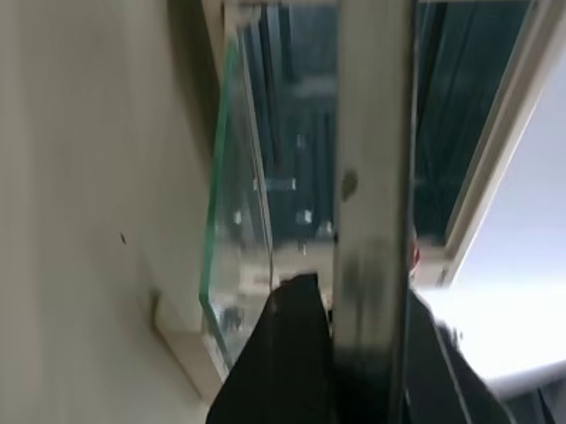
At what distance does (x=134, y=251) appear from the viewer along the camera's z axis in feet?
0.632

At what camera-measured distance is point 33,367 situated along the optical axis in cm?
12.4

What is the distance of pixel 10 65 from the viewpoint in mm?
120

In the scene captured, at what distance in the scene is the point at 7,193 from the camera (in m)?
0.118

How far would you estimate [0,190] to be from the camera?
0.380ft

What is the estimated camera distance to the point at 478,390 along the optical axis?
0.213 ft

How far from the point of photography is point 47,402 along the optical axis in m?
0.129

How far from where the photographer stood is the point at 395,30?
0.205 feet

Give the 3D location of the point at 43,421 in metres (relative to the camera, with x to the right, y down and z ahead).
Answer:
(-0.056, 0.049, 0.127)

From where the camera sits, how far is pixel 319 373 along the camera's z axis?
6.3 centimetres

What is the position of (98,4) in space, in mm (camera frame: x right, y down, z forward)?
(-54, -60, 168)

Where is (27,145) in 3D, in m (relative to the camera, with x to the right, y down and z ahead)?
(-0.057, -0.015, 0.126)
